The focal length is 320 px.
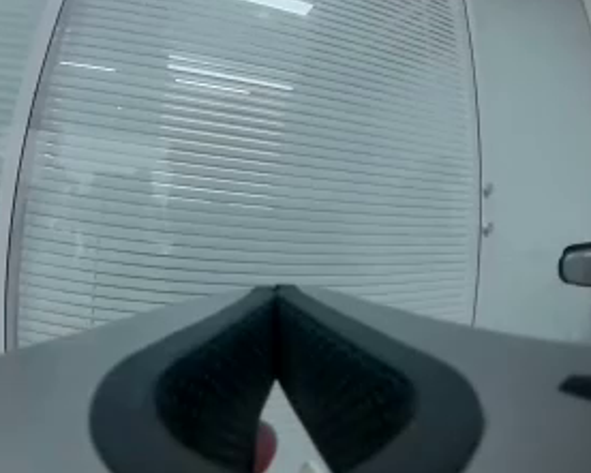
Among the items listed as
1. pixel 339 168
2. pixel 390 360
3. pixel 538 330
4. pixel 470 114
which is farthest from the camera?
pixel 538 330

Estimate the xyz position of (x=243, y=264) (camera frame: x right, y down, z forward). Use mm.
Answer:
(-90, 50, 568)

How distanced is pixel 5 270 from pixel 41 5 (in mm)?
450

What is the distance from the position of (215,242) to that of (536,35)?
122.8cm

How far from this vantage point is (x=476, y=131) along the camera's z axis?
0.740 meters

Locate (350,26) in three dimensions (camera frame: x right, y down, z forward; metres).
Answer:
(0.124, -0.430, 0.574)

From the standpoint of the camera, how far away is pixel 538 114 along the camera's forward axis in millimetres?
854

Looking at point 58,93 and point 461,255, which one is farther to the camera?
point 461,255

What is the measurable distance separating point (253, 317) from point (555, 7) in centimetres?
161.7

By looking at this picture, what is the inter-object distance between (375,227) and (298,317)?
0.577 metres

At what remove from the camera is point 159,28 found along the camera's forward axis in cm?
44.1

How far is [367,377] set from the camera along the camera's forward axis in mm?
80

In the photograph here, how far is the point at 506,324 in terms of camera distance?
0.869 meters

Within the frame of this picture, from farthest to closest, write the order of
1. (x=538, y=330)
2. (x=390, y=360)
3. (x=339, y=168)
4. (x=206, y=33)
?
1. (x=538, y=330)
2. (x=339, y=168)
3. (x=206, y=33)
4. (x=390, y=360)

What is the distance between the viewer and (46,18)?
0.359 m

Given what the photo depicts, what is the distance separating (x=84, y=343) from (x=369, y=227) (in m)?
0.611

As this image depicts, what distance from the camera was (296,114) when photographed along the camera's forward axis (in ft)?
1.837

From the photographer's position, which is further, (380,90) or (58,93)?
(380,90)

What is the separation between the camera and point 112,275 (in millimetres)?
494

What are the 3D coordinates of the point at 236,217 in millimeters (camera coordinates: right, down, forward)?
(-100, -31, 550)

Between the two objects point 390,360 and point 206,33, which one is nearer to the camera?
point 390,360

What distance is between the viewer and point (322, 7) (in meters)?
0.545

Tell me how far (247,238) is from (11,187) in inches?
15.67
